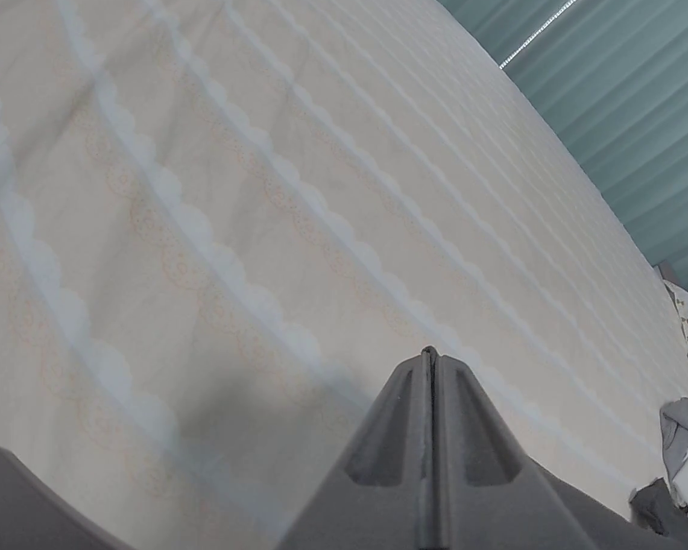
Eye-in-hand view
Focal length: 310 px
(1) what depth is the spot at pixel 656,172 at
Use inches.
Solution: approximately 33.3 in
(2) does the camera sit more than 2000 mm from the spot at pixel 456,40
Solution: no
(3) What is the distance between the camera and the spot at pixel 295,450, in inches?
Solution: approximately 6.3 in
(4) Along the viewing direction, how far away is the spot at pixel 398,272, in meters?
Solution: approximately 0.240 m
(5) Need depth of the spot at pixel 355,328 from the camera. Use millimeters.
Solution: approximately 205 mm
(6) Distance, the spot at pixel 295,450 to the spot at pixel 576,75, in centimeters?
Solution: approximately 144.8 cm
